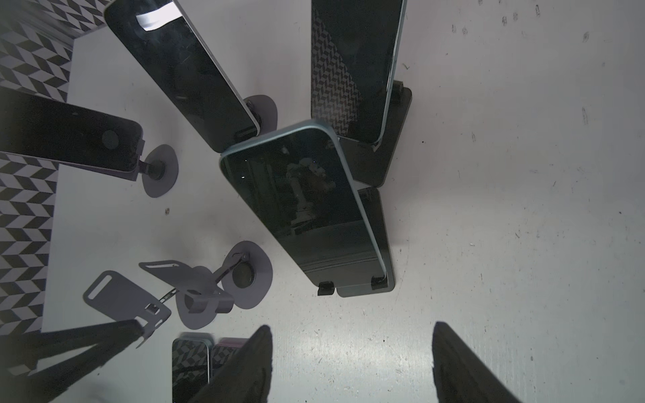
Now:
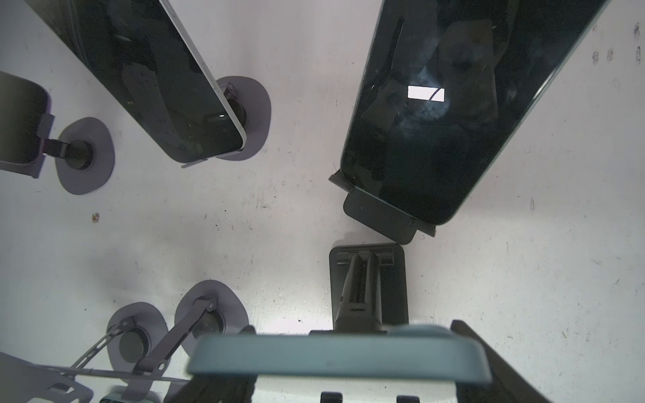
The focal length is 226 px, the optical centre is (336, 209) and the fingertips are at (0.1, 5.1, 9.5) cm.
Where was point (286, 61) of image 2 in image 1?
[284, 78]
